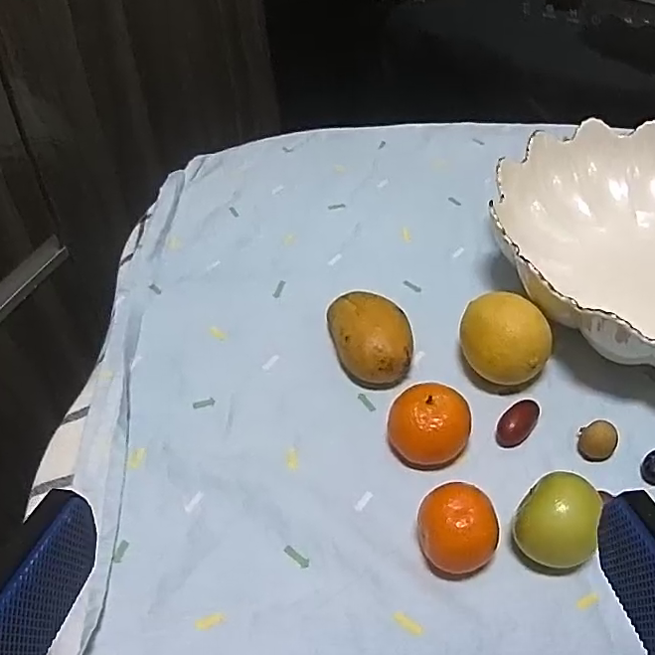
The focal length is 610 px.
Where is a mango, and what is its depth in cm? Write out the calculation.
Pixel: (370, 335)
Edges: (336, 351), (410, 324)
Size in pixels = sqrt((410 - 336)^2 + (351 - 324)^2) = 79 px
Actual size: about 4.9 cm
Depth = focal length * actual size / size in pixels = 610 * 4.9 / 79 = 37.8 cm
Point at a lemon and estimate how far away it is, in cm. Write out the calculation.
Pixel: (504, 338)
Edges: (468, 304), (539, 375)
Size in pixels = sqrt((539 - 468)^2 + (375 - 304)^2) = 100 px
Actual size: about 6.1 cm
Depth = focal length * actual size / size in pixels = 610 * 6.1 / 100 = 37.2 cm
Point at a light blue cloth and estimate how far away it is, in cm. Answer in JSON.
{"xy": [253, 639], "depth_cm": 26.8}
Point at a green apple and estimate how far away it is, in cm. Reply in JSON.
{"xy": [556, 521], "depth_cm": 26.6}
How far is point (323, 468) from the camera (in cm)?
34.1
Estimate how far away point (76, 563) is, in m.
0.095
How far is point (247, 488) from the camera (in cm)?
33.3
